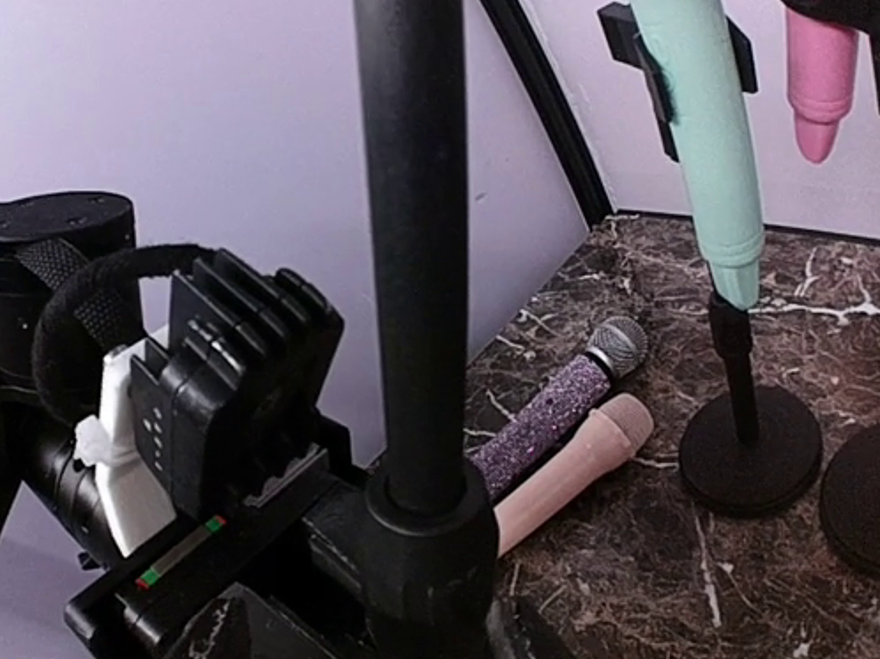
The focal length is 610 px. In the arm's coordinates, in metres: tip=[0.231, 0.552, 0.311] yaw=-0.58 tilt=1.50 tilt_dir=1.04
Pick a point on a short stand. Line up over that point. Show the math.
Short stand: pixel (870, 507)
Spot straight below the gripper: (395, 650)
Error right in the image: about 0.197 m
Error up in the image: about 0.122 m
Image right, in the arm's axes = (cos(yaw), sin(yaw)) = (cos(-0.58), sin(-0.58)) = (0.836, -0.548)
Image up, in the arm's axes = (-sin(yaw), cos(yaw)) = (0.548, 0.836)
Move = error right * image right + error up * image up = 0.197 * (0.836, -0.548) + 0.122 * (0.548, 0.836) = (0.232, -0.006) m
Goal = tip + move = (0.231, 0.552) + (0.232, -0.006) = (0.463, 0.546) m
Distance to move = sqrt(0.232^2 + (-0.006)^2) = 0.232 m
Lined up before moving (within 0.02 m)? 0.232 >= 0.02, so no
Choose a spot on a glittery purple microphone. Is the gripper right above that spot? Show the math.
Glittery purple microphone: pixel (615, 352)
Spot straight below the gripper: (395, 650)
Error right in the image: about 0.094 m
Error up in the image: about 0.346 m
Image right, in the arm's axes = (cos(yaw), sin(yaw)) = (cos(-0.58), sin(-0.58)) = (0.836, -0.548)
Image up, in the arm's axes = (-sin(yaw), cos(yaw)) = (0.548, 0.836)
Move = error right * image right + error up * image up = 0.094 * (0.836, -0.548) + 0.346 * (0.548, 0.836) = (0.268, 0.238) m
Goal = tip + move = (0.231, 0.552) + (0.268, 0.238) = (0.499, 0.790) m
Distance to move = sqrt(0.268^2 + 0.238^2) = 0.358 m
Lined up (within 0.02 m)? 0.358 >= 0.02, so no
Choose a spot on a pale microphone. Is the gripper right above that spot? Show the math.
Pale microphone: pixel (615, 428)
Spot straight below the gripper: (395, 650)
Error right in the image: about 0.065 m
Error up in the image: about 0.262 m
Image right, in the arm's axes = (cos(yaw), sin(yaw)) = (cos(-0.58), sin(-0.58)) = (0.836, -0.548)
Image up, in the arm's axes = (-sin(yaw), cos(yaw)) = (0.548, 0.836)
Move = error right * image right + error up * image up = 0.065 * (0.836, -0.548) + 0.262 * (0.548, 0.836) = (0.198, 0.183) m
Goal = tip + move = (0.231, 0.552) + (0.198, 0.183) = (0.429, 0.735) m
Distance to move = sqrt(0.198^2 + 0.183^2) = 0.270 m
Lined up (within 0.02 m)? 0.270 >= 0.02, so no
